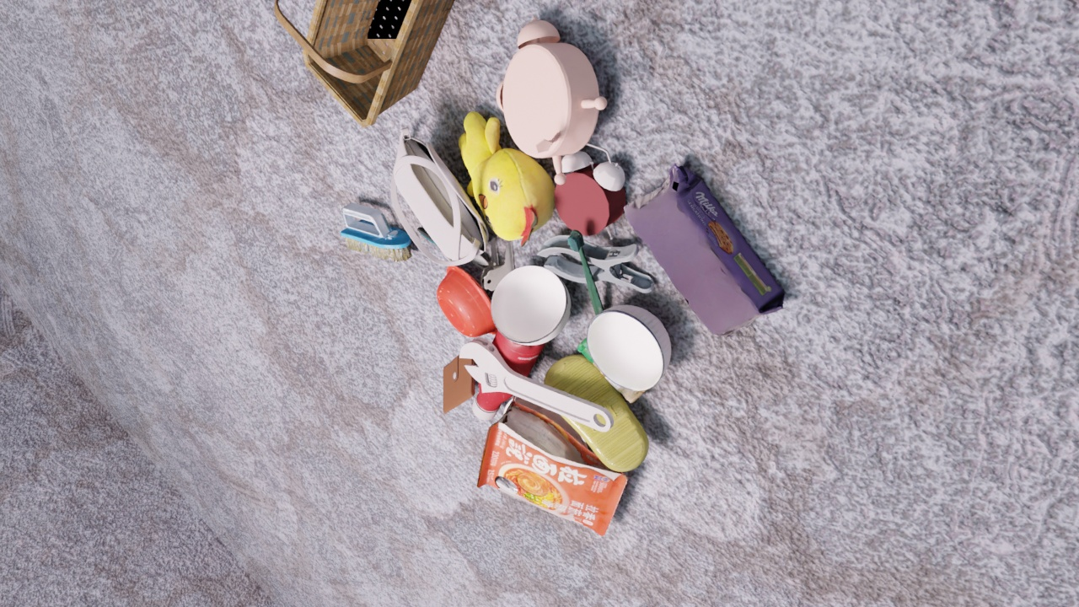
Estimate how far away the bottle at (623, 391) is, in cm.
108.4
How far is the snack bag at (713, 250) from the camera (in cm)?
90.4
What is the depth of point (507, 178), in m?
0.983
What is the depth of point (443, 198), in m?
1.012
